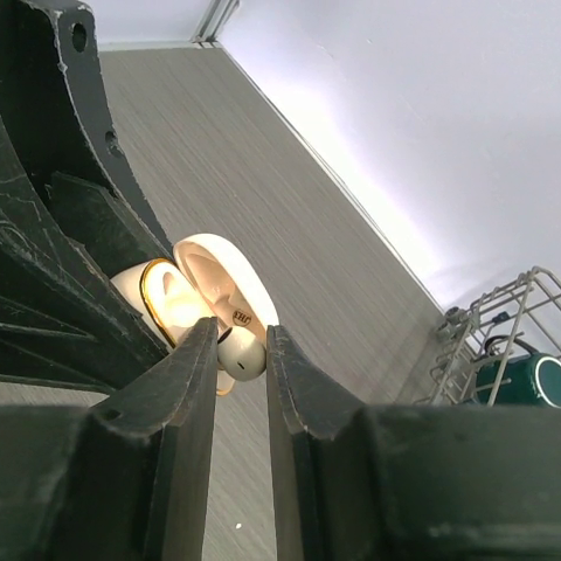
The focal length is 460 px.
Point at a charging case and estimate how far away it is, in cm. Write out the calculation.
Location: (212, 281)
Endpoints: (153, 330), (256, 275)
Size in pixels = sqrt((256 - 153)^2 + (330 - 275)^2) = 117 px
Physical size ≈ 3.7 cm
Distance from the camera = focal length * physical size / size in pixels = 460 * 3.7 / 117 = 14.5 cm
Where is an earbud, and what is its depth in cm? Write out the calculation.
Location: (242, 357)
Endpoints: (222, 335), (260, 373)
Size in pixels = sqrt((260 - 222)^2 + (373 - 335)^2) = 54 px
Physical size ≈ 1.7 cm
Distance from the camera = focal length * physical size / size in pixels = 460 * 1.7 / 54 = 14.5 cm
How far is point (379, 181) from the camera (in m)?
0.775
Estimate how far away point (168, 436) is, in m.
0.067
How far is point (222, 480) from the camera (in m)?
0.424
